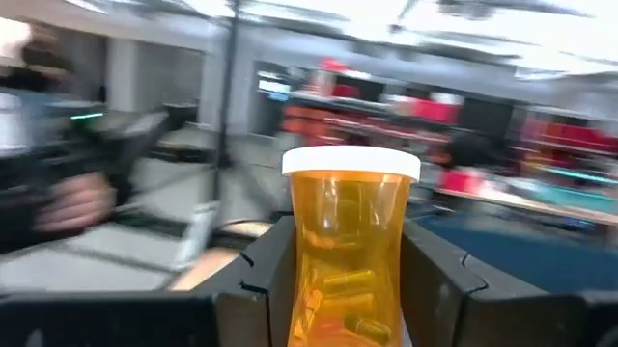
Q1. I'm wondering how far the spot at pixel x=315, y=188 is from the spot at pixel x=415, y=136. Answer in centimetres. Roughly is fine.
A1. around 220 centimetres

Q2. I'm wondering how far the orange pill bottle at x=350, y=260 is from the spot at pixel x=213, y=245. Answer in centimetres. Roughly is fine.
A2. around 69 centimetres

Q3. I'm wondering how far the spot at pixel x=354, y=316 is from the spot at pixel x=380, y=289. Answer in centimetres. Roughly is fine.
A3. around 1 centimetre

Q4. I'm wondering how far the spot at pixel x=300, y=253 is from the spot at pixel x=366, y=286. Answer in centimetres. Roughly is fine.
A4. around 2 centimetres

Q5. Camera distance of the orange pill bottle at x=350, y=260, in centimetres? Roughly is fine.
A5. around 8 centimetres

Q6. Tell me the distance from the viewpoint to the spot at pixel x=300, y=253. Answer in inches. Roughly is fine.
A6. around 4 inches

